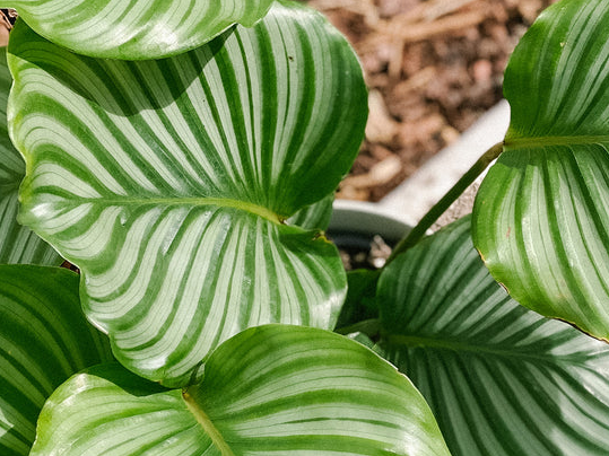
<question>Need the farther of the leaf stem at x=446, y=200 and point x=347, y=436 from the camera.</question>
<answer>The leaf stem at x=446, y=200 is farther.</answer>
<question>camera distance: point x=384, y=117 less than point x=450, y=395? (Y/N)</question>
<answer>N</answer>
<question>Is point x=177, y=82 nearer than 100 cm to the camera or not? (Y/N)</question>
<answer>Y</answer>
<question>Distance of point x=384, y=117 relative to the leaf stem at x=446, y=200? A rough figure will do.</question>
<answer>Estimated: 33 cm.</answer>
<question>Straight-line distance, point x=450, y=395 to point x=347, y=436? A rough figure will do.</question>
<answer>~14 cm</answer>
